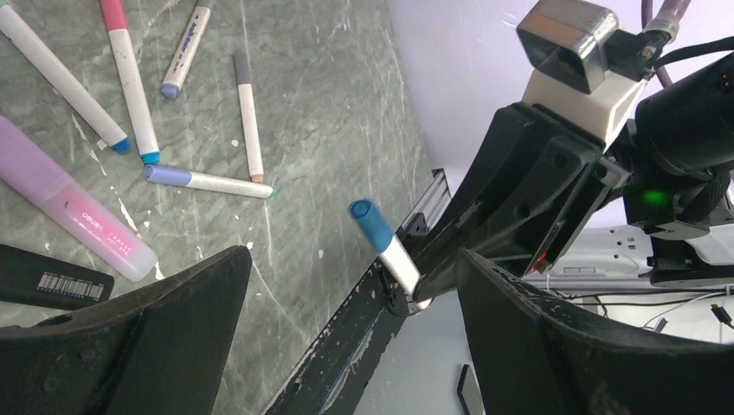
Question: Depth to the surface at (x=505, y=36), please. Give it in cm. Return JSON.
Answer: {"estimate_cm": 68.2}

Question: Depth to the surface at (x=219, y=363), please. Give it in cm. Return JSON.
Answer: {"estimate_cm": 12.1}

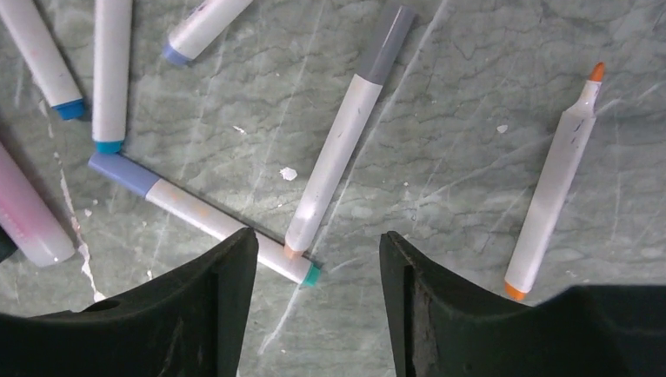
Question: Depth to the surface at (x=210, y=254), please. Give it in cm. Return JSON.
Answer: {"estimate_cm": 11.6}

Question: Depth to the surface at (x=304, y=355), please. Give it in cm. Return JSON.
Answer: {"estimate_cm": 22.6}

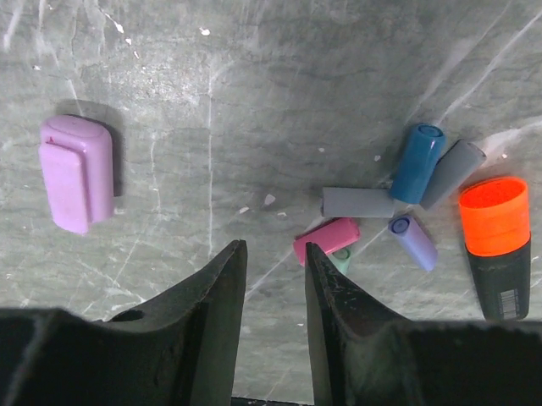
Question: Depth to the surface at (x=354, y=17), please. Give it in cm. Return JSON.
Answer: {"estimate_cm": 11.3}

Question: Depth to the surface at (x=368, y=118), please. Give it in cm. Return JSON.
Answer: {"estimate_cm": 13.5}

